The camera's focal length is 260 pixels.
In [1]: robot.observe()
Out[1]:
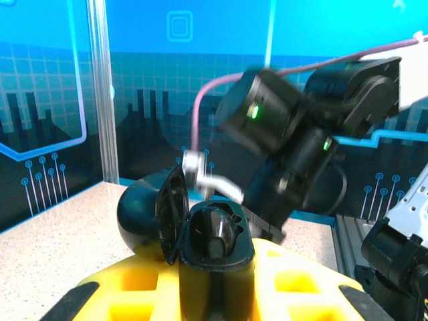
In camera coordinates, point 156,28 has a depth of 722 mm.
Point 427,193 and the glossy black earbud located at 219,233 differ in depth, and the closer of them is the glossy black earbud located at 219,233.
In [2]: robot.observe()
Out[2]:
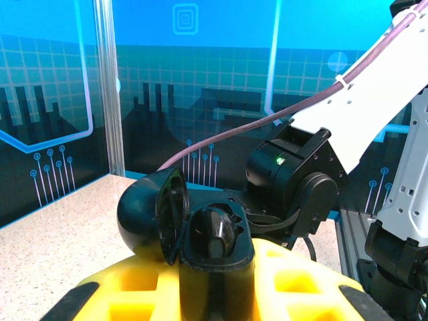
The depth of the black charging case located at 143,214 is 65 mm.
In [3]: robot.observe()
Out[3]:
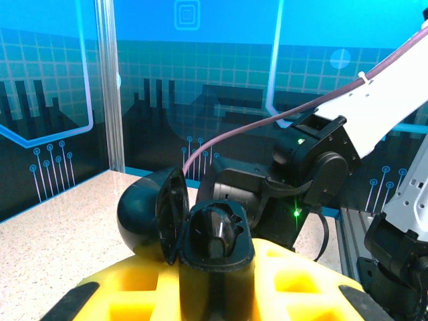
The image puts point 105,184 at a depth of 771 mm.
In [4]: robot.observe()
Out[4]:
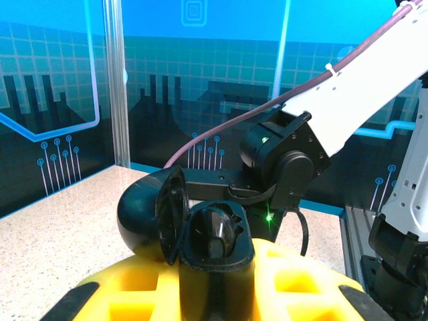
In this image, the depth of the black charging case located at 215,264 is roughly 63 mm.
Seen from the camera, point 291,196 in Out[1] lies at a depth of 254 mm.
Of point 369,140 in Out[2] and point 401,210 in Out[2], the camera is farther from point 401,210 in Out[2].
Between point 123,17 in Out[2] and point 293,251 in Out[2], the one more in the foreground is point 293,251 in Out[2].
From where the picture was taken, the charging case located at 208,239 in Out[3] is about 64 mm away.
